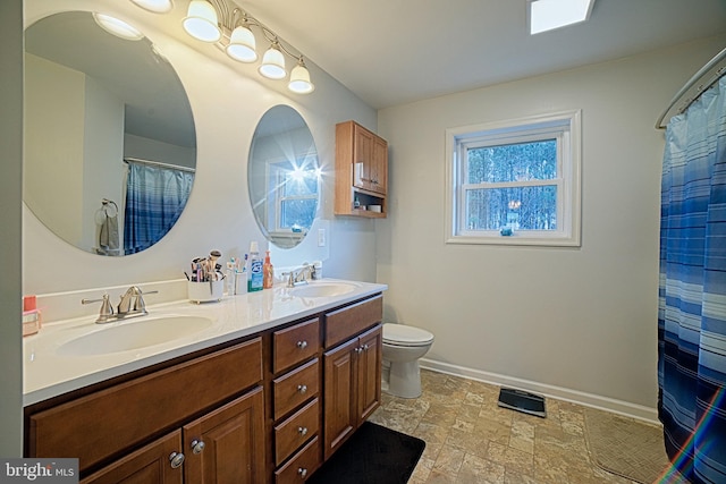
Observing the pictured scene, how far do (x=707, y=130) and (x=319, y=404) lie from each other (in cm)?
212

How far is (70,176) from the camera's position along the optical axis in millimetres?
1052

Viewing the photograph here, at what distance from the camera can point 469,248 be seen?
250cm

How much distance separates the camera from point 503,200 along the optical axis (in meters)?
2.50

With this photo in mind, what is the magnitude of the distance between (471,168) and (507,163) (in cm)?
28

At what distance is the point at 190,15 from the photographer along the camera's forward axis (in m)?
1.21

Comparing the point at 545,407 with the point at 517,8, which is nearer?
the point at 517,8

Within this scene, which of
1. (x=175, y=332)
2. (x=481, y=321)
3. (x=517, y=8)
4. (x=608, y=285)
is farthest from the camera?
(x=481, y=321)

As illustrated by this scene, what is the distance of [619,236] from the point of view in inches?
79.7

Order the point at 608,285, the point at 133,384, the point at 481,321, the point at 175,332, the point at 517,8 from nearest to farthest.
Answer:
the point at 133,384 < the point at 175,332 < the point at 517,8 < the point at 608,285 < the point at 481,321

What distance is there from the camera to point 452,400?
2152 millimetres

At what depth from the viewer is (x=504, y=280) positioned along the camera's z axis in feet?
7.81

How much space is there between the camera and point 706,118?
4.52ft

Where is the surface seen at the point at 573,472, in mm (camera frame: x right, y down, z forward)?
(1037, 1135, 1512)

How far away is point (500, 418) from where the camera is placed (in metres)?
1.94

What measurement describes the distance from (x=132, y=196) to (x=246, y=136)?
2.12 feet

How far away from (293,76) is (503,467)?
7.65 feet

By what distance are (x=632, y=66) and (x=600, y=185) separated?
0.77 m

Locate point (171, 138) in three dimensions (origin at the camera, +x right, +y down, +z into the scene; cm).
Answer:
(-83, -45, 133)

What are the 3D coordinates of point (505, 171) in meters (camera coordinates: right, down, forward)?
(1.16, -0.57, 2.50)

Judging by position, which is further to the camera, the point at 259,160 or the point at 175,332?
the point at 259,160

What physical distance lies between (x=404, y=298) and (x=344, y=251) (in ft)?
2.51

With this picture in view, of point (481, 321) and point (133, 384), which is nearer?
point (133, 384)
